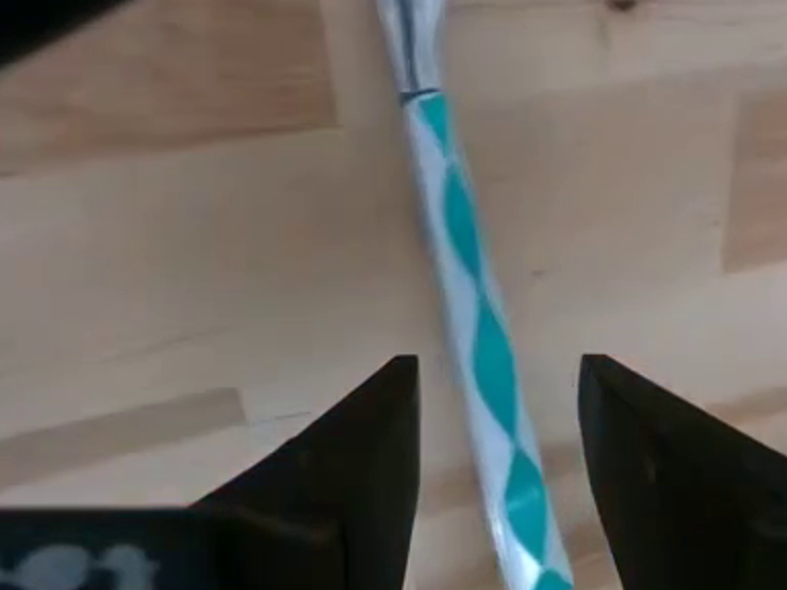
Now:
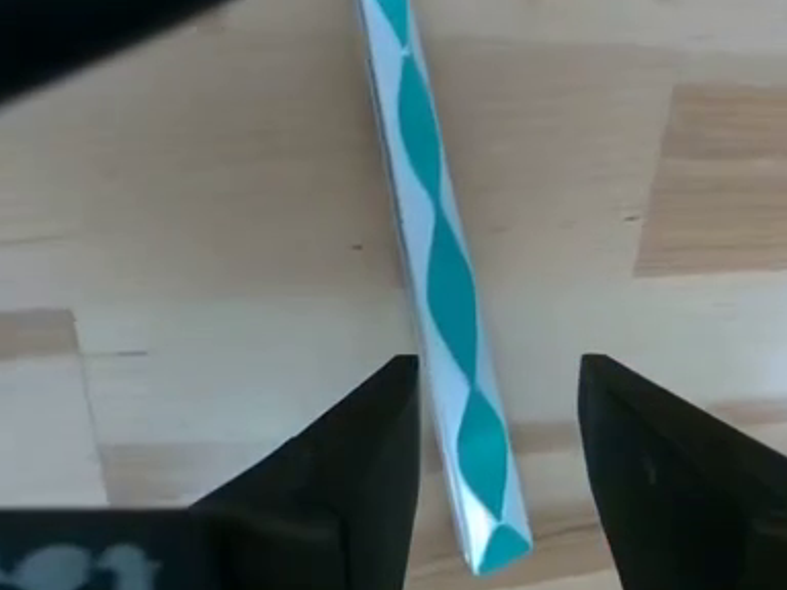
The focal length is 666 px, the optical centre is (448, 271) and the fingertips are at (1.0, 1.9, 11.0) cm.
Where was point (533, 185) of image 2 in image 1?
[620, 211]
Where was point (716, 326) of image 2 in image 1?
out of view
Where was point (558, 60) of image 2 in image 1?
[631, 96]
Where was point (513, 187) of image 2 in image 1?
[601, 216]
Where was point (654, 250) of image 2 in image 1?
[738, 248]
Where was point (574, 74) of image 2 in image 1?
[647, 106]
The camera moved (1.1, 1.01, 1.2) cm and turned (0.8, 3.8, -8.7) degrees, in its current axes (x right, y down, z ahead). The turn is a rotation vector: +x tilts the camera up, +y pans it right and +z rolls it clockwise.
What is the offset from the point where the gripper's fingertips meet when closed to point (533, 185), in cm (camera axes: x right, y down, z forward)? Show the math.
Match in image 1: (620, 211)
Lens distortion: small
With the camera's turn undone = (620, 211) rotated by (-0.8, -3.8, 8.7) degrees = (580, 244)
Disparity in y = 244 - 185 = 59 px
Pixels from centre = 244 - 271 = -27 px
Depth = (focal length · move down - pixels from centre · move ahead) / disparity = (666 · 1.01 - (-27) · 1.2) / 59 = (672.66 - (-32.4)) / 59 = 705.06 / 59 = 12.0 cm
Right of the camera = (x - centre x) · depth / focal length = (533 - 448) · 12.0 / 666 = 1.5 cm
Down from the camera = (y - centre y) · depth / focal length = (185 - 271) · 12.0 / 666 = -1.5 cm
From the fingertips = (right, down, depth) - fingertips = (1.5, -1.5, 12.0) - (1.0, 1.9, 11.0) = (0.5, -3.4, 1.0) cm
Between the fingers? no
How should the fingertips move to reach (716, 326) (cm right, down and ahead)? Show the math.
Match in image 1: out of view, so can't triangulate
Depth by eye ≈ 14.8 cm
Right of the camera = (x - centre x) · depth / focal length = (716 - 448) · 14.8 / 666 = 6.0 cm
Down from the camera = (y - centre y) · depth / focal length = (326 - 271) · 14.8 / 666 = 1.2 cm
From the fingertips = (right, down, depth) - fingertips = (6.0, 1.2, 14.8) - (1.0, 1.9, 11.0) = (5.0, -0.7, 3.8) cm
Between the fingers? no
